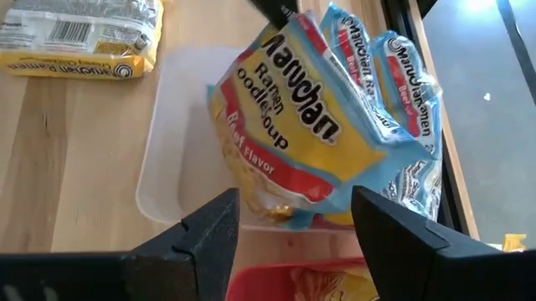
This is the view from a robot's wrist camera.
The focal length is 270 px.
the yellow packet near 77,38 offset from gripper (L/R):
Left 17.8 cm
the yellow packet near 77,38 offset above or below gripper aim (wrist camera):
Up 6.5 cm
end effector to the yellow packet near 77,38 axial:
15.2 cm
